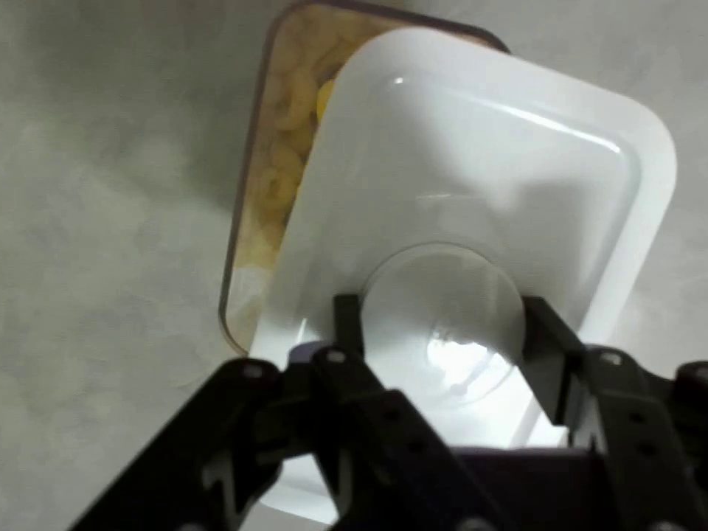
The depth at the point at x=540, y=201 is 170 mm.
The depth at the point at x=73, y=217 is 406 mm.
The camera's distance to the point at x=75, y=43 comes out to 376 mm.
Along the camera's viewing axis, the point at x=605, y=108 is 160 mm out.
